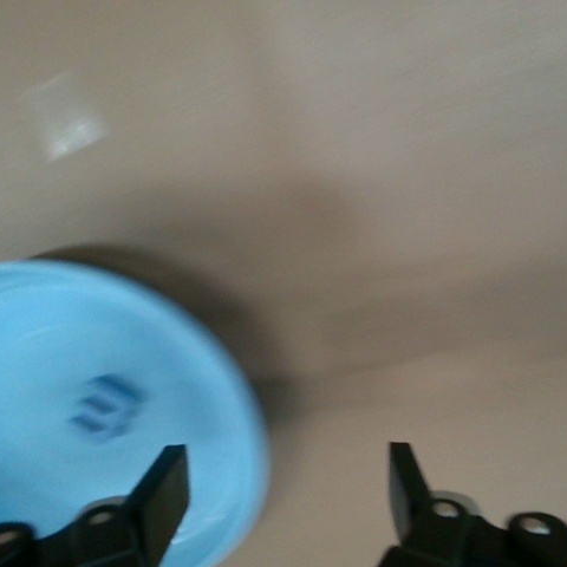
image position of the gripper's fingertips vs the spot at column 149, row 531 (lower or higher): Higher.
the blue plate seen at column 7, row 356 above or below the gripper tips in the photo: Above.
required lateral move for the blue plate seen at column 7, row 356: Left.
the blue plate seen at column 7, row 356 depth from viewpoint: 9.4 inches.
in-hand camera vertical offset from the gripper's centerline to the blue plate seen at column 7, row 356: 0.8 inches up.
